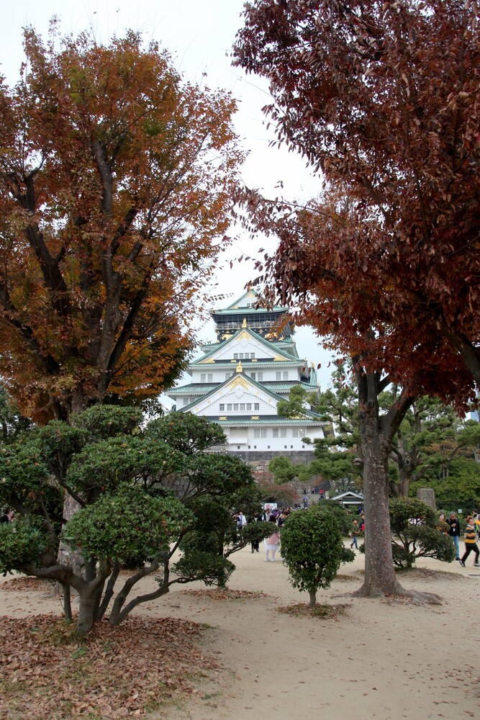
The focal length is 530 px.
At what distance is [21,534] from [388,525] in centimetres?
677

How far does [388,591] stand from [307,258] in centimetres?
683

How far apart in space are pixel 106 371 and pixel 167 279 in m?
1.79

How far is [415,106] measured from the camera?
4383 millimetres

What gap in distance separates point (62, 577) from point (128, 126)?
6.47 m

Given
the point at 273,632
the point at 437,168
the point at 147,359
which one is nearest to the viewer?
the point at 437,168

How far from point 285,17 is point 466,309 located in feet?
11.0

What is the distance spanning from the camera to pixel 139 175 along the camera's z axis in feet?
28.0

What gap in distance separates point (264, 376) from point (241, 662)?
37.7m

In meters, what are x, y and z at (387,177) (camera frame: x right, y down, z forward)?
(1.37, -1.70, 4.95)

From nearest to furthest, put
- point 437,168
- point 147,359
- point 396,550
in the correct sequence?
point 437,168
point 147,359
point 396,550

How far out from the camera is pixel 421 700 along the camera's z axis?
4.83 m

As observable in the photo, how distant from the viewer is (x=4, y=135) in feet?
25.4

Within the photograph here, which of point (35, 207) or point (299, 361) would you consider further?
point (299, 361)

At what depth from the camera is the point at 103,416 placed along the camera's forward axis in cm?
569

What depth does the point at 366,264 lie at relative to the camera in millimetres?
4426

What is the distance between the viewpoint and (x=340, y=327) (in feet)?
17.4

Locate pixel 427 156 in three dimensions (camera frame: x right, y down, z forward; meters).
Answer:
(1.54, -1.66, 4.35)

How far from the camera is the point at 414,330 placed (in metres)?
5.08

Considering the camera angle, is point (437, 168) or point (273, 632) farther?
point (273, 632)

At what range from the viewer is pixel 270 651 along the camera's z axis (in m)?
6.16

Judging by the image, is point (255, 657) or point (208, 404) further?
point (208, 404)

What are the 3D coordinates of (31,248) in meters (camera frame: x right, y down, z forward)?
(-3.36, -1.79, 8.57)
